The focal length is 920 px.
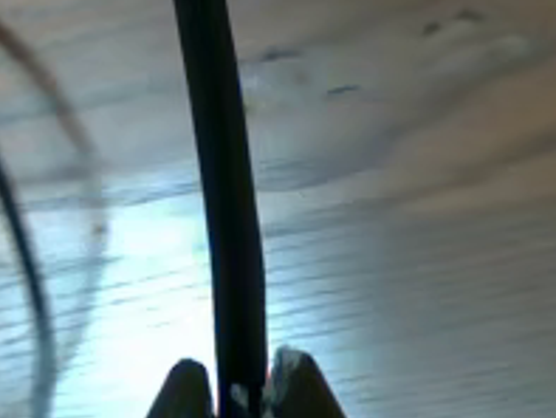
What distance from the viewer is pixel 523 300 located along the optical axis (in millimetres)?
270

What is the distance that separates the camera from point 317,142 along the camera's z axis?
251 millimetres

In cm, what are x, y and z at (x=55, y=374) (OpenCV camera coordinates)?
(-6.8, 5.0, 28.1)

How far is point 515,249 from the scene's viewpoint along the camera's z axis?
264 millimetres

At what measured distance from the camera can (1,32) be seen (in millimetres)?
239

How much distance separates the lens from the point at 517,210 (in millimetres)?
259

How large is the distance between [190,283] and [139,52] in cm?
7.0

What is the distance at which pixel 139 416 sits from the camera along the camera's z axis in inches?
11.26

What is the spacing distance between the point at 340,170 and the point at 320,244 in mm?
23

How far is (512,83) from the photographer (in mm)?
245

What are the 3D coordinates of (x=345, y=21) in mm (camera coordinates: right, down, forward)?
(18, -49, 238)

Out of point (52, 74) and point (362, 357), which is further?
point (362, 357)

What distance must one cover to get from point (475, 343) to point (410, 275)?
1.15 inches

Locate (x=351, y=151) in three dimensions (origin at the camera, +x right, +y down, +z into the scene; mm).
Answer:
(20, -16, 252)

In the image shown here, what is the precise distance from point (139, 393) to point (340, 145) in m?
0.10

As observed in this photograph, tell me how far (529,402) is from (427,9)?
0.12 m

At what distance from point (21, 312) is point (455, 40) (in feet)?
0.48

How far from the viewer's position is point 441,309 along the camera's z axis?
0.890 ft

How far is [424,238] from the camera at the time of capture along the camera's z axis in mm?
262

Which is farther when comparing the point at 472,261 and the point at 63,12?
the point at 472,261
